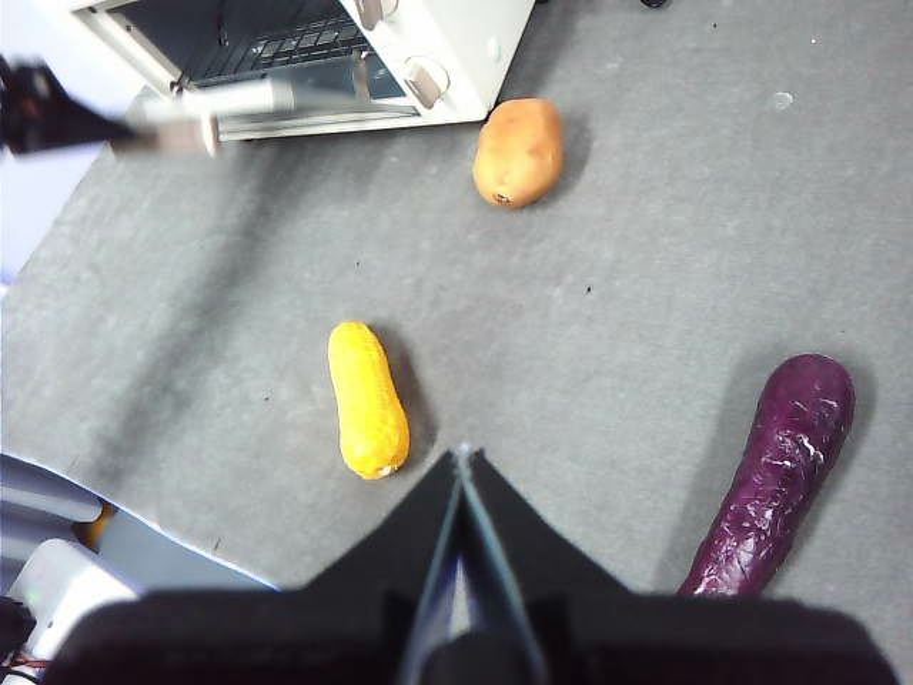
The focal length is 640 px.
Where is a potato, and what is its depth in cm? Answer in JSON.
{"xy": [518, 164], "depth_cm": 45.3}
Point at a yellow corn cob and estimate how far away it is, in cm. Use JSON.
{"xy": [373, 417], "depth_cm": 42.2}
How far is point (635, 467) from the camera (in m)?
0.371
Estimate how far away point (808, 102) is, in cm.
42.8
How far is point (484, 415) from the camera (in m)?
0.431
